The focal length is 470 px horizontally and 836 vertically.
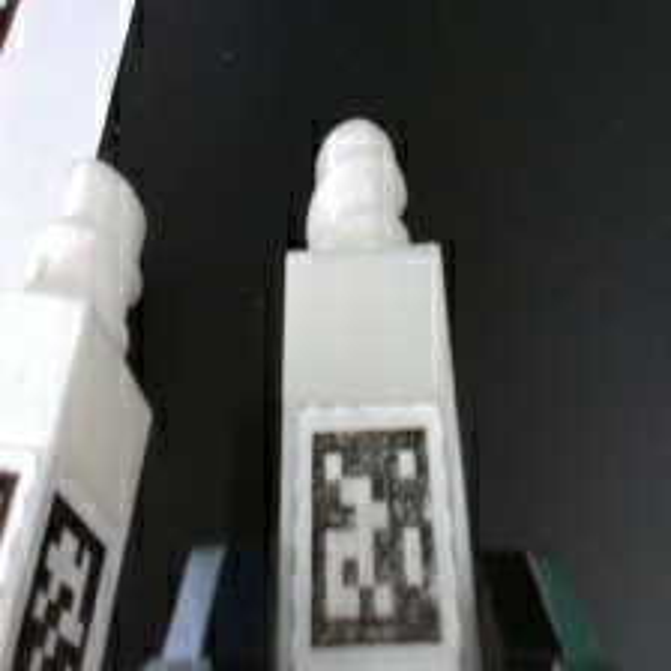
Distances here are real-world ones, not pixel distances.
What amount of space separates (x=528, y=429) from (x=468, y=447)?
0.01m

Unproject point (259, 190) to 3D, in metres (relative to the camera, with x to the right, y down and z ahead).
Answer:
(-0.024, -0.023, 0.140)

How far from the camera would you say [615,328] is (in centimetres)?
11.8

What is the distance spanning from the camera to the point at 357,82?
5.95 inches

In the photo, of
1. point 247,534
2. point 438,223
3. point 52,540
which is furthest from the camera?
point 438,223

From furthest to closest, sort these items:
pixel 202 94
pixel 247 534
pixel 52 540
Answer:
pixel 202 94
pixel 247 534
pixel 52 540

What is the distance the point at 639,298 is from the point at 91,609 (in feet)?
0.44

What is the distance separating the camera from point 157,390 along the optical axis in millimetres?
122

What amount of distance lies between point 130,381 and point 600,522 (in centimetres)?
10.6

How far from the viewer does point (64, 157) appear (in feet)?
0.49

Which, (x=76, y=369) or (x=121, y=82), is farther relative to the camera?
(x=121, y=82)

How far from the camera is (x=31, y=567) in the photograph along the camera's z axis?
0.269 feet

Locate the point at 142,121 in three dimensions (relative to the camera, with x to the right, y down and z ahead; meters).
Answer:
(-0.064, -0.038, 0.152)

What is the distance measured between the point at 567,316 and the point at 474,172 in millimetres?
34

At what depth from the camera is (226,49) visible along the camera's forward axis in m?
0.16

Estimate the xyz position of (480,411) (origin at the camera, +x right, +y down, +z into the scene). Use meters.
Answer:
(0.034, 0.011, 0.114)

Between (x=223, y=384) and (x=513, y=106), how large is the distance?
0.10 m

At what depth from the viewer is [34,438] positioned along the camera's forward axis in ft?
0.28

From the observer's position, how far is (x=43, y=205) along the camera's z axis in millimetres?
144

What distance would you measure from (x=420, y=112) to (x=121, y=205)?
0.282 ft

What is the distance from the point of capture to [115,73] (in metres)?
0.16

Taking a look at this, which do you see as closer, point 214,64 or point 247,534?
point 247,534

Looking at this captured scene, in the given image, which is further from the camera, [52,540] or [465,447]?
[465,447]
